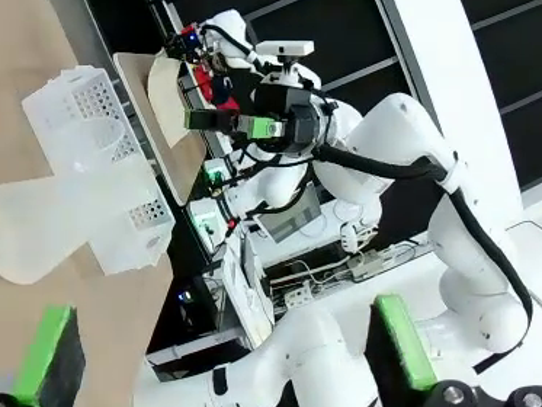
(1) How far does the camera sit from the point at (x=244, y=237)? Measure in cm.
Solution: 262.4 cm
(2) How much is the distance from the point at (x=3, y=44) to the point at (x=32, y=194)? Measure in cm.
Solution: 30.2 cm
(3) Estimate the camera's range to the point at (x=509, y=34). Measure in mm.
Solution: 3813 mm
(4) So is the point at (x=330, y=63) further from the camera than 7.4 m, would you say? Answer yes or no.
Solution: no
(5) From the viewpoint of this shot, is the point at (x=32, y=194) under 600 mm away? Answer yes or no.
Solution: yes
